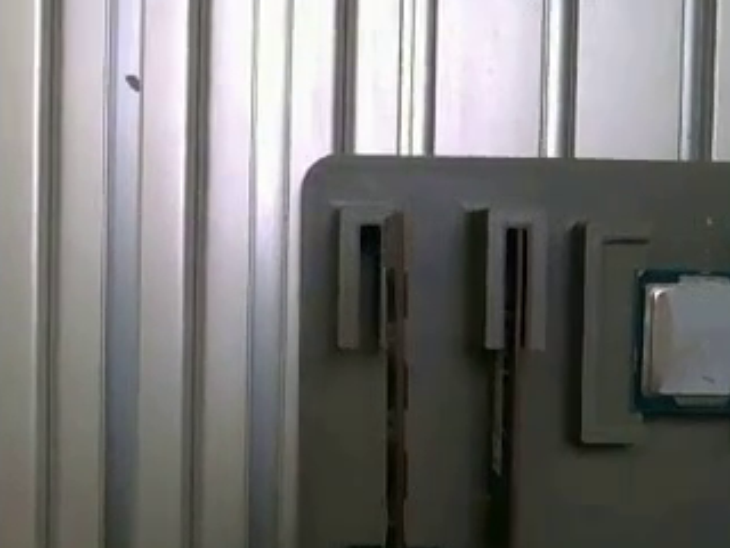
In this image, the depth of the grey tray near (669, 537) is roughly 24.8 cm.
The point at (491, 124) sits 25.0 cm from the camera.
The point at (338, 325) lies at roughly 22.3 cm from the camera.
The point at (452, 482) is at a depth of 24.3 cm.
The camera is separated from the point at (158, 339) by 24.3 cm.
From the lens, the point at (366, 489) is about 24.1 cm away.
The direct distance between the grey tray near (669, 537) and the point at (491, 124) works out to 12.3 cm.
